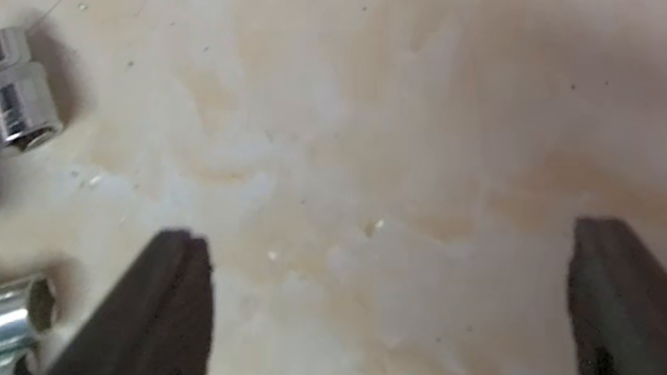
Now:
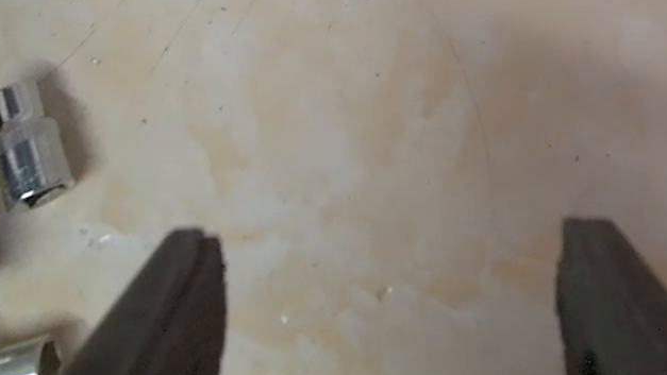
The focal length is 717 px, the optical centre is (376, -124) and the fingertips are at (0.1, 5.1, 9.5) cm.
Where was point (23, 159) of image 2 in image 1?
[9, 103]
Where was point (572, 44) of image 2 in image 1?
out of view
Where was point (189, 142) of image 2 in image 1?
[175, 84]
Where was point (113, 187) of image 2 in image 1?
[102, 130]
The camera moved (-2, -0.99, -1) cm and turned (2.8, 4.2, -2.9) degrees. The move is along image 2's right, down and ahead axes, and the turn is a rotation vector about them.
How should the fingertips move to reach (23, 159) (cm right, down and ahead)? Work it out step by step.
Same point in image 1: (9, 103)
Lens distortion: small
Without the rotation = (9, 103) rotated by (-2.8, -4.2, 2.9) degrees = (-80, 131)
Disparity in x = -80 - 23 = -103 px
Pixels from centre = -80 - 376 = -456 px
Depth = (focal length × move right - pixels from centre × move ahead) / disparity = (717 × (-2) - (-456) × (-1)) / (-103) = (-1434 - 456) / (-103) = -1890 / (-103) = 18.3 cm
Right of the camera ≈ -9.0 cm
Down from the camera ≈ 6.8 cm
From the fingertips = (right, down, depth) - fingertips = (-9.0, 6.8, 18.3) - (0.1, 5.1, 9.5) = (-9.1, 1.7, 8.8) cm
Is that point where the fingertips would close? no
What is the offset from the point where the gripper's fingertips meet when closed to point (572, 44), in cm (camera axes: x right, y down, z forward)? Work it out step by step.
Same point in image 1: out of view, so can't triangulate
Depth ≈ 20.8 cm
Right of the camera ≈ 5.7 cm
Down from the camera ≈ 4.6 cm
From the fingertips = (right, down, depth) - fingertips = (5.7, 4.6, 20.8) - (0.1, 5.1, 9.5) = (5.6, -0.5, 11.3) cm
Is that point where the fingertips would close? no
